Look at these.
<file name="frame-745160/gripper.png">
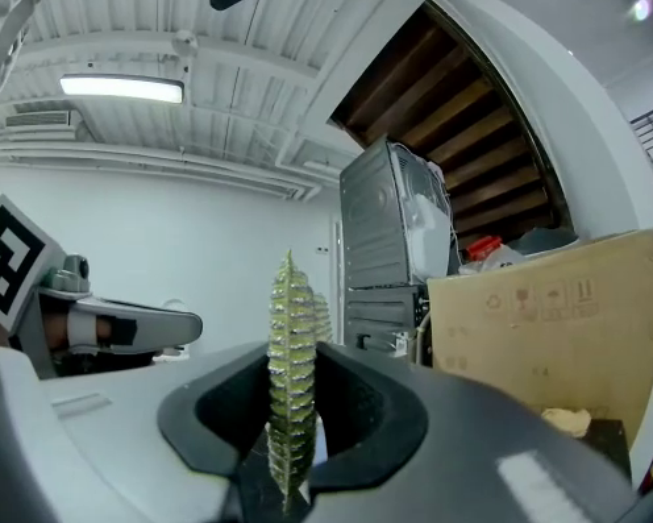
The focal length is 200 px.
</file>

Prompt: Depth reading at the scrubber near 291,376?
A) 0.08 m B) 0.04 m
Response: A

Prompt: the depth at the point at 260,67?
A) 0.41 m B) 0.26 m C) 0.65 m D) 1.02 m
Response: D

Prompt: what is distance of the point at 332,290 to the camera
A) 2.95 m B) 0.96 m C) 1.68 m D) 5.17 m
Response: A

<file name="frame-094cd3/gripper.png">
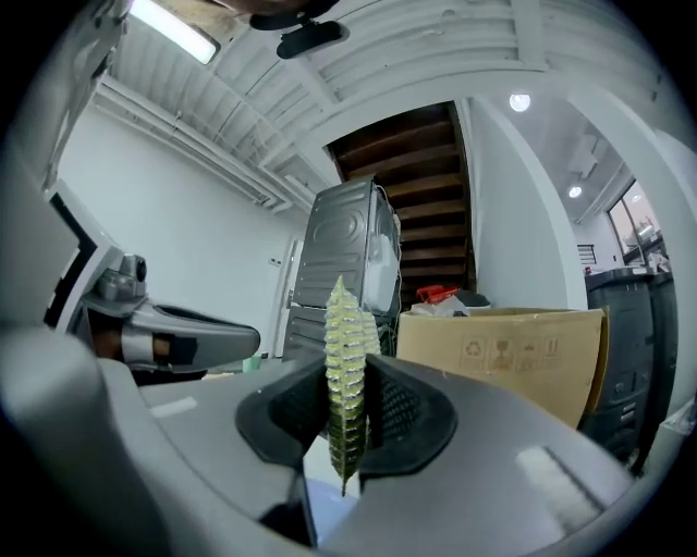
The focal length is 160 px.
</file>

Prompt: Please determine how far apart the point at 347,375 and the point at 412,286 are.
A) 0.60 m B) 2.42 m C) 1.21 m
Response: B

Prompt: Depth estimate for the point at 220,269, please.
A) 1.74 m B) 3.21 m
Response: A

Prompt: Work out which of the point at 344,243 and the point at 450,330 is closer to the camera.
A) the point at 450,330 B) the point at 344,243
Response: A

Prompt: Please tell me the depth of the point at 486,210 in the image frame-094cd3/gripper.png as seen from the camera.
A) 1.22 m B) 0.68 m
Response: A

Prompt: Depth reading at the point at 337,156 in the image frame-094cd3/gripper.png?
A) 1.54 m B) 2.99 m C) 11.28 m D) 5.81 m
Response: A

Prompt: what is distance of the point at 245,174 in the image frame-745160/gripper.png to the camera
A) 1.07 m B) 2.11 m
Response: B

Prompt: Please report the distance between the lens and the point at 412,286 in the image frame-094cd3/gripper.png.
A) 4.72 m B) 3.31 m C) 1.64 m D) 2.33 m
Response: D

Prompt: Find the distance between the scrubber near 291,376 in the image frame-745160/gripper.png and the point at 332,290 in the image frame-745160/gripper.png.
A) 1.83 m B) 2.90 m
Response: B

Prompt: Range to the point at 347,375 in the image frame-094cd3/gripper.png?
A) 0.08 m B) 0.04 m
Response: A

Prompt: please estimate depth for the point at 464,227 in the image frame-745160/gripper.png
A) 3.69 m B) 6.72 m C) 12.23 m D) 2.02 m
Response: D

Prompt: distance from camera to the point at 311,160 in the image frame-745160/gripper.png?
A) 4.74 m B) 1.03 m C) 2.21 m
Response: C

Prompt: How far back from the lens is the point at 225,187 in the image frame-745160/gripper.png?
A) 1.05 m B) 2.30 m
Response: B

